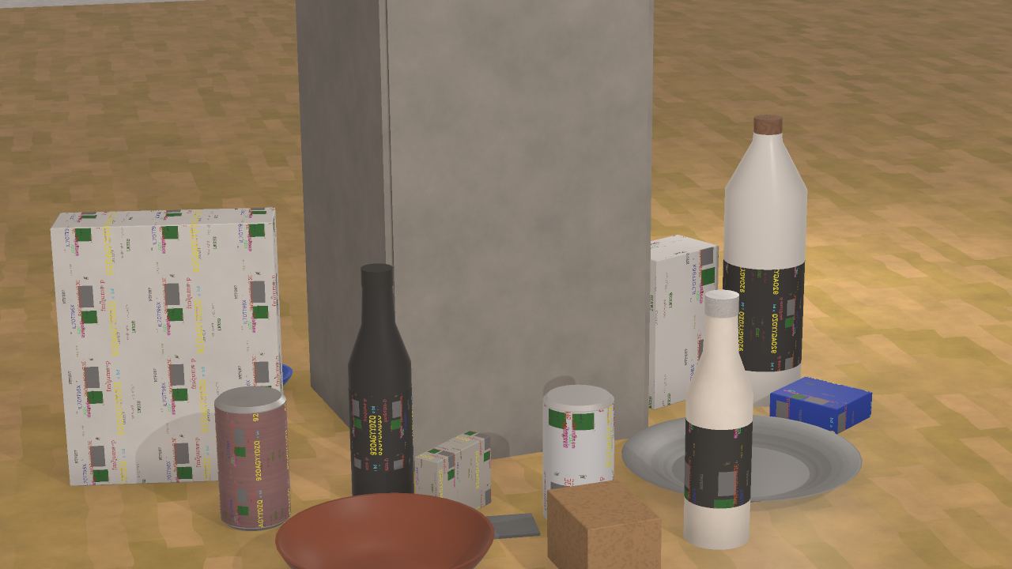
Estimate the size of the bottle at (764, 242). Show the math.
Real size ≈ 31.7 cm
Edges: (760, 406), (768, 115)
Apparent size = √((768 - 760)² + (406 - 115)²) = 291 px
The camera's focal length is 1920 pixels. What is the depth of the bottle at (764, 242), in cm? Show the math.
Depth = focal length · real size / apparent size = 1920 · 31.7 / 291 = 209.2 cm
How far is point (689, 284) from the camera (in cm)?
207.8
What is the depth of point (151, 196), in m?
3.052
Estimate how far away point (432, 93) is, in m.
1.822
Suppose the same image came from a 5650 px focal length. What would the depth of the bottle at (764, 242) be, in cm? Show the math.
Depth = focal length · real size / apparent size = 5650 · 31.7 / 291 = 615.5 cm
